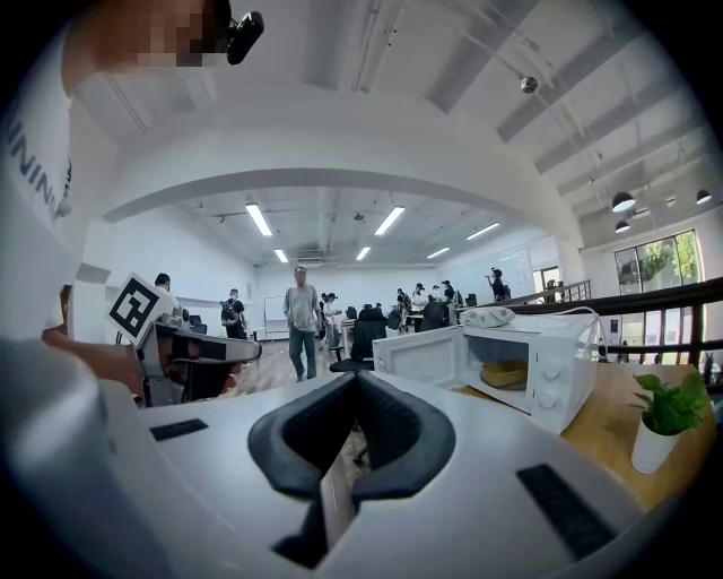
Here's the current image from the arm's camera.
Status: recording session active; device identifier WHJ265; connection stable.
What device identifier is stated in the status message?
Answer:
The device identifier is WHJ265.
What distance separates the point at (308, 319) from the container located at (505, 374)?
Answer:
2.27 m.
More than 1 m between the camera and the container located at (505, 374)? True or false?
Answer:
False.
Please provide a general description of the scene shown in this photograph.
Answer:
The photograph shows a wide-angle view of a bright, white-walled indoor space in which several people are standing or working in the background. In the foreground are dark gripper jaws, with an open white microwave and a potted green plant on a wooden surface to the right. A person wearing a white top is partly visible at the left edge.
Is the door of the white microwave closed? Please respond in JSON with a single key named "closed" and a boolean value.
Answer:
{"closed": false}
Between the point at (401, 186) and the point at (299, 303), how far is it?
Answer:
1.92 m.
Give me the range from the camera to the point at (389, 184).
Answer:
1.41 m.
